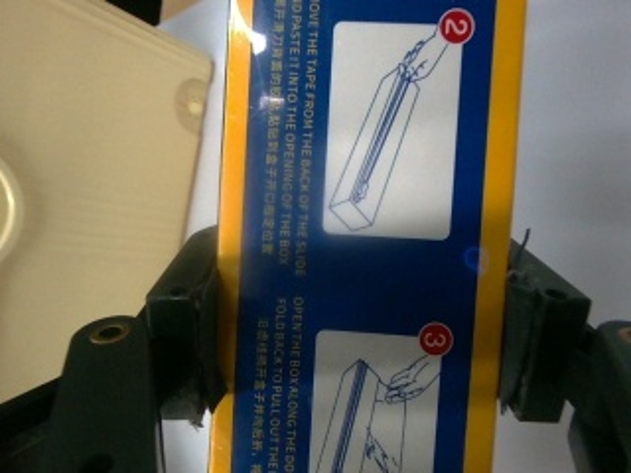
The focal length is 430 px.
For pixel (280, 320) versus pixel (56, 328), the deeper object is pixel (56, 328).
Of pixel (484, 345) and pixel (6, 186), the one in front from the camera's view is pixel (484, 345).
The distance between the lens and pixel (432, 371) is 82 millimetres.
Pixel (36, 294) appears at a camera distance of 300 millimetres.
By my estimate, pixel (570, 375) is 73 millimetres from the camera.
The real-world distance between pixel (280, 320) and pixel (570, 375) is approximately 51 millimetres.
